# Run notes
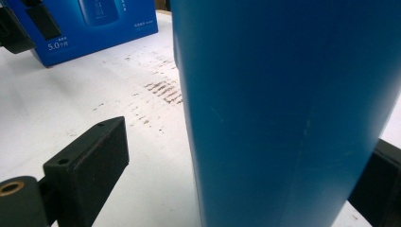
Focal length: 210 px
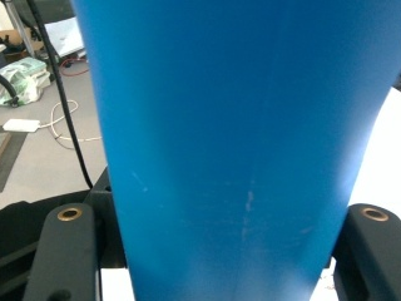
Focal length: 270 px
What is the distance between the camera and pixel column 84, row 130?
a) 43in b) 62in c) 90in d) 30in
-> b
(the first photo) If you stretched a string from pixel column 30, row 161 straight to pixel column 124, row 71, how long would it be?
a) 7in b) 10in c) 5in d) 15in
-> a
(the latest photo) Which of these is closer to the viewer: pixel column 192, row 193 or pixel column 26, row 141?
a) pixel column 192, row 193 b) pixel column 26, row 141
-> a
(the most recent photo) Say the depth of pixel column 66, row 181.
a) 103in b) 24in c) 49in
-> c
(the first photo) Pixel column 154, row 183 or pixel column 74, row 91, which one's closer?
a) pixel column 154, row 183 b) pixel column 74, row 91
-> a
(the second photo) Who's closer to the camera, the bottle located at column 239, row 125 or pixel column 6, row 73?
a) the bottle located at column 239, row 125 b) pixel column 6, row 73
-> a
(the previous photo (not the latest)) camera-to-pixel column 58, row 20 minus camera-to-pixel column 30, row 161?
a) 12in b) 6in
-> b
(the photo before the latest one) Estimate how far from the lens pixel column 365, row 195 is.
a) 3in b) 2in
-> a
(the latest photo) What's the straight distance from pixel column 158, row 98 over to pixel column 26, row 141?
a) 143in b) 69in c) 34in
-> b
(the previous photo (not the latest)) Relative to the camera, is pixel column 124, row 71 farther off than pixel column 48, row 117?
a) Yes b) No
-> a
